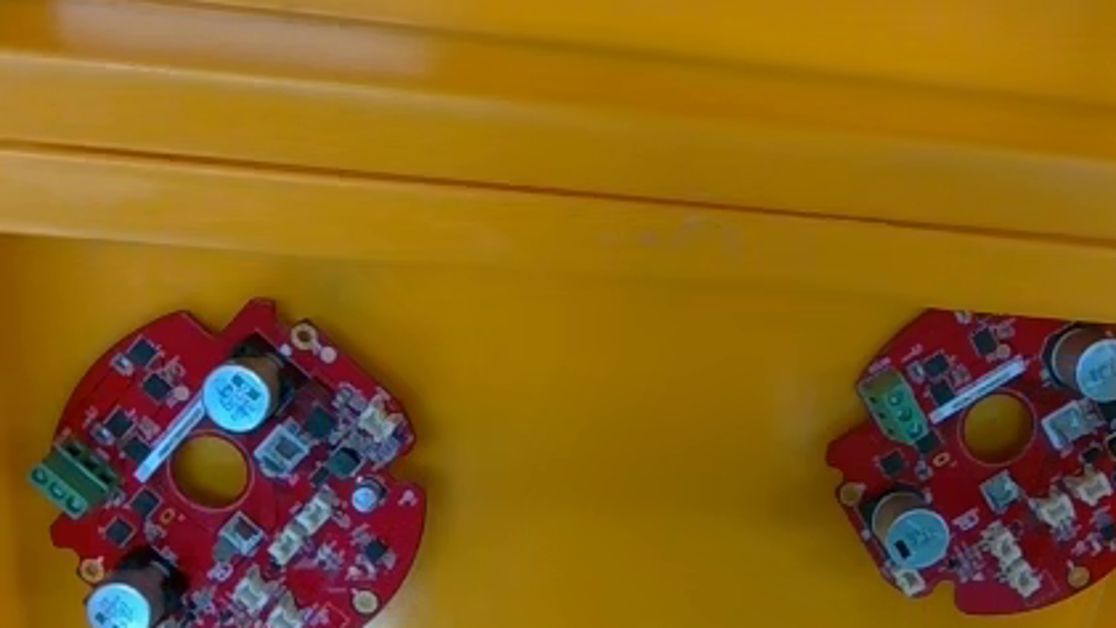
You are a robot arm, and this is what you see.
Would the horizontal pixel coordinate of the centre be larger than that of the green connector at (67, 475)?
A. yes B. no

A. yes

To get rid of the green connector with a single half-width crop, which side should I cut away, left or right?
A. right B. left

B. left

